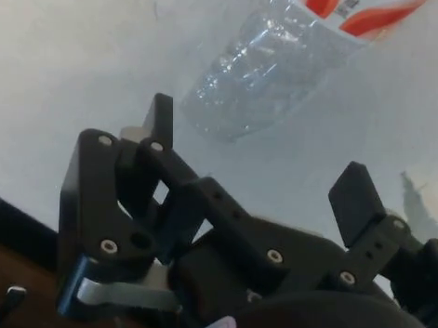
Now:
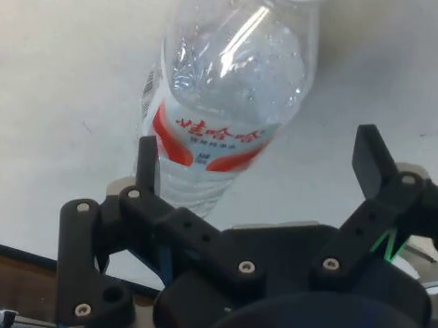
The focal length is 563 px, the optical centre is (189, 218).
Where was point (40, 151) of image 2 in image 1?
[83, 39]
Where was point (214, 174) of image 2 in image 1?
[343, 37]
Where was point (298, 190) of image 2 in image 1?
[341, 144]
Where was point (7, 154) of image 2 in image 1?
[42, 37]
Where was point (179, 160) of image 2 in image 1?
[317, 6]
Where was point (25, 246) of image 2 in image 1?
out of view
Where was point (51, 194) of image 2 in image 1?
[65, 108]
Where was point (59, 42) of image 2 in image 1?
out of view
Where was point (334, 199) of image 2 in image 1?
[372, 161]
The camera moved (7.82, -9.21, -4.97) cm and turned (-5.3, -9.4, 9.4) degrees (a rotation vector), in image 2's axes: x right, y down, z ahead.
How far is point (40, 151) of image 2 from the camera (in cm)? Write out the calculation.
Match in image 1: (83, 39)
Lens distortion: small
Without the rotation = (83, 39) rotated by (5.3, 9.4, -9.4) degrees = (142, -3)
Disparity in y = -3 - 151 = -154 px
Pixels from centre = -3 - 218 = -221 px
Depth = (focal length * move down - pixels from centre * move ahead) / disparity = (563 * (-9.21) - (-221) * (-4.97)) / (-154) = (-5185.23 - 1098.37) / (-154) = -6283.6 / (-154) = 40.8 cm
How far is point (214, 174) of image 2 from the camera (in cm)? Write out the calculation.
Match in image 1: (343, 37)
Lens distortion: small
Without the rotation = (343, 37) rotated by (5.3, 9.4, -9.4) degrees = (415, -68)
Disparity in y = -68 - 174 = -242 px
Pixels from centre = -68 - 218 = -286 px
Depth = (focal length * move down - pixels from centre * move ahead) / disparity = (563 * (-9.21) - (-286) * (-4.97)) / (-242) = (-5185.23 - 1421.42) / (-242) = -6606.65 / (-242) = 27.3 cm
